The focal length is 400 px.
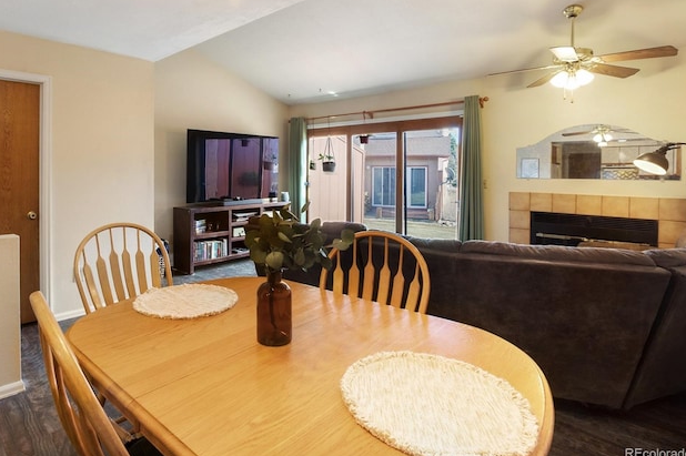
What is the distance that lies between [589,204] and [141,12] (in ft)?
15.0

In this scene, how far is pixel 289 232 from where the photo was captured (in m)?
1.08

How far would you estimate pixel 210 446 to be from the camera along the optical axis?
2.27ft

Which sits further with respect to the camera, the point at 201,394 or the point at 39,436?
the point at 39,436

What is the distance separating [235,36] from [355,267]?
4.02 metres

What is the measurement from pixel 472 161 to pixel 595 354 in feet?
10.9

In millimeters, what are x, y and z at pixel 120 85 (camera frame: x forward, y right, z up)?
(3505, -1971, 1259)

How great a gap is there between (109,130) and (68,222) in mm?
860

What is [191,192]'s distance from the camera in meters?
5.06

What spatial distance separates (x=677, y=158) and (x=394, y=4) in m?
3.13

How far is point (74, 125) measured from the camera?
326cm

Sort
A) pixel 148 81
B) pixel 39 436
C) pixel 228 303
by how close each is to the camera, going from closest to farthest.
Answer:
pixel 228 303, pixel 39 436, pixel 148 81

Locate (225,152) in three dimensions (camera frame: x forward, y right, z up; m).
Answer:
(5.31, -1.57, 1.01)

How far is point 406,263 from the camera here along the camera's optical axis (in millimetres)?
2174

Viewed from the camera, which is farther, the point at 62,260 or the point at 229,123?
the point at 229,123

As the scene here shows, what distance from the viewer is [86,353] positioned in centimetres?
105

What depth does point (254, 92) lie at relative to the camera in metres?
6.06

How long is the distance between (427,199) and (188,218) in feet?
10.5

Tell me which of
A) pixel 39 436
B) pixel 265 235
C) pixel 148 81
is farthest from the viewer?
pixel 148 81

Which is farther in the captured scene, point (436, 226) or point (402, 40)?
point (436, 226)

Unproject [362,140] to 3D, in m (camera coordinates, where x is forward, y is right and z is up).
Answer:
(6.01, 0.30, 1.33)

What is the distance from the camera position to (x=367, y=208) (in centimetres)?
618

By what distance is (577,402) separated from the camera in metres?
2.10
